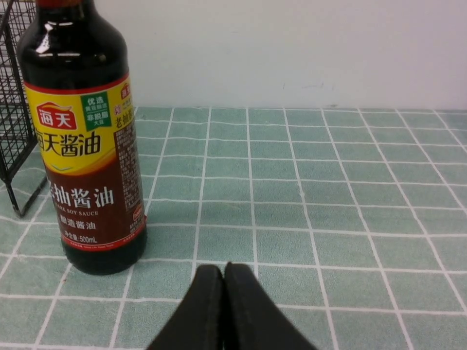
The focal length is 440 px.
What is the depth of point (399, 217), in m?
0.391
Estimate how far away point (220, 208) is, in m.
0.396
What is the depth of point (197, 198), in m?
0.408
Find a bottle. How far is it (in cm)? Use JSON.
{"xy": [73, 51], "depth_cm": 22.5}
